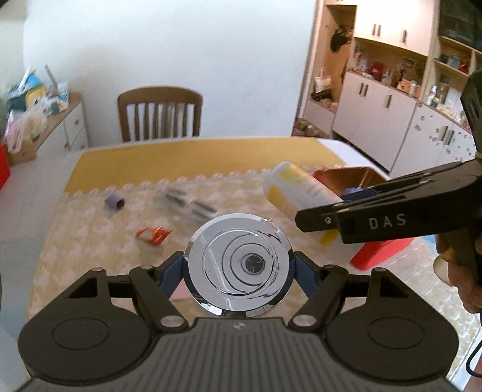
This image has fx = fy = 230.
the round chrome disc at <239, 261> aperture needed: 6.3 cm.
